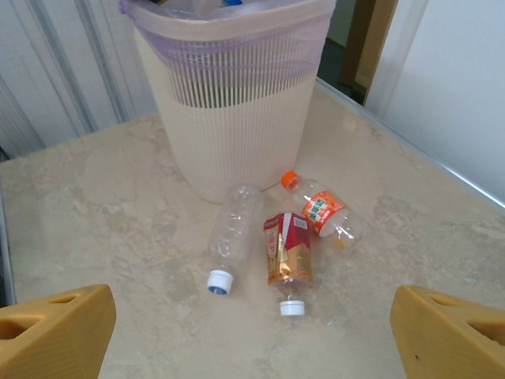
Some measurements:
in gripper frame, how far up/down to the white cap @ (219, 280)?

8.2 inches down

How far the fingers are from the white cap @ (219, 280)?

~12.2 inches

